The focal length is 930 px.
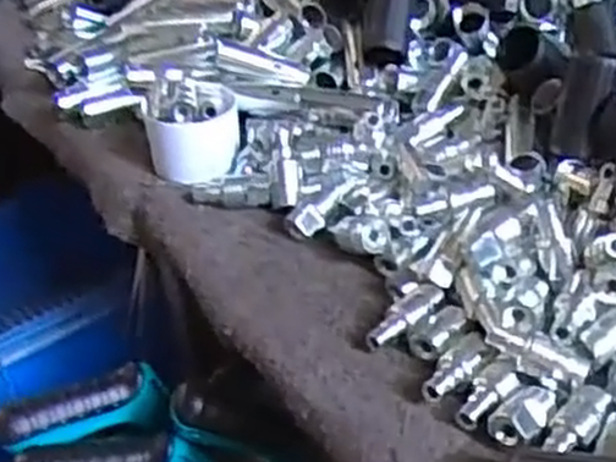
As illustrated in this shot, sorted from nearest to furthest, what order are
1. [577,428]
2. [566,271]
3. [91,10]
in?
[577,428], [566,271], [91,10]

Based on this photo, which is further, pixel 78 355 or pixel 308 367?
pixel 78 355

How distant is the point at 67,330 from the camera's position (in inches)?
33.19

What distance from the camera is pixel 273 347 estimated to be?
20.67 inches

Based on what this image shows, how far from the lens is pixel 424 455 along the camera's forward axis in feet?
1.474

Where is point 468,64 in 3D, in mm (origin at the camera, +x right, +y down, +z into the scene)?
(113, -116, 666)

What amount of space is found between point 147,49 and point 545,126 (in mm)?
320

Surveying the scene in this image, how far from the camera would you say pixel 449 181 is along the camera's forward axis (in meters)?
0.574

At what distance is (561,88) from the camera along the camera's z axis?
58.0 cm

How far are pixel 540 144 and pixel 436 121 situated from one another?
0.285ft

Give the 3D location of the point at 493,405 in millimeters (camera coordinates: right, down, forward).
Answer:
(91, 86, 451)

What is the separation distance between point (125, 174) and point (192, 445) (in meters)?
0.197

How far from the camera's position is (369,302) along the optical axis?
54.9cm

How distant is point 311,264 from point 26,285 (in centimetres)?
64.8

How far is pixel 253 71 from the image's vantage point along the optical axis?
696 mm

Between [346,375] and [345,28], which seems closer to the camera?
[346,375]

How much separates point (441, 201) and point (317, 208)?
8.0cm

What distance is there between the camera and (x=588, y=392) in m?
0.452

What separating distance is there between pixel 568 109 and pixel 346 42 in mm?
198

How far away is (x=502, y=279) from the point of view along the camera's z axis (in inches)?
20.20

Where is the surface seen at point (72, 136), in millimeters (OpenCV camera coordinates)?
(-182, -72, 742)

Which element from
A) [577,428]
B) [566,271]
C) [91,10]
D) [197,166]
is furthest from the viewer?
[91,10]

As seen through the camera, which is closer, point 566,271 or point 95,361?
point 566,271
